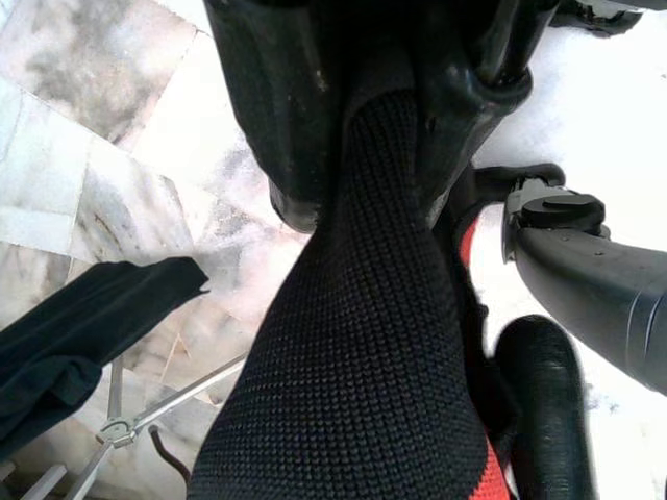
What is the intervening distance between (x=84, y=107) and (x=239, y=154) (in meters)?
0.361

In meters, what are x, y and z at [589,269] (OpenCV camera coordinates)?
(0.170, 0.018, 0.284)

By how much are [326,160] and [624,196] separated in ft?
2.377

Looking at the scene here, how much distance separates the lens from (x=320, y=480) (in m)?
0.056

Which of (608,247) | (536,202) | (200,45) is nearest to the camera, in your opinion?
(608,247)

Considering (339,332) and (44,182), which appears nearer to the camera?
(339,332)

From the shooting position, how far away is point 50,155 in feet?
3.181

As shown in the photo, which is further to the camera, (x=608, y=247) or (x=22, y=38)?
(x=22, y=38)

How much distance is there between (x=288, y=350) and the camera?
0.062 meters

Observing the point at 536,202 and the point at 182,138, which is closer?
the point at 536,202

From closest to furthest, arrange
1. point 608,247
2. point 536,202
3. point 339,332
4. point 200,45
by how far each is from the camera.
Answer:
point 339,332
point 608,247
point 536,202
point 200,45

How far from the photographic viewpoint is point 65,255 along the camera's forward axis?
3.715 ft

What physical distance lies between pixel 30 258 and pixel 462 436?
4.602ft

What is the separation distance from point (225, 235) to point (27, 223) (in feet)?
1.957

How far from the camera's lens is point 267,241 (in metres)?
0.889

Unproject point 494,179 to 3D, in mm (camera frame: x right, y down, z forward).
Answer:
(219, -86, 583)

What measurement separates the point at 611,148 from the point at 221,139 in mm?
649

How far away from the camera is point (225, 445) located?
0.064m

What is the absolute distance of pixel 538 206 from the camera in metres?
0.390

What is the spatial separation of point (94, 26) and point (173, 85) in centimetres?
17.8

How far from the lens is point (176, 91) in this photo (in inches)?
31.22

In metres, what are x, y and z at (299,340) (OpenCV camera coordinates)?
(-0.005, 0.014, 0.061)

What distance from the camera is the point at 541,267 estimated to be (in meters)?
0.326
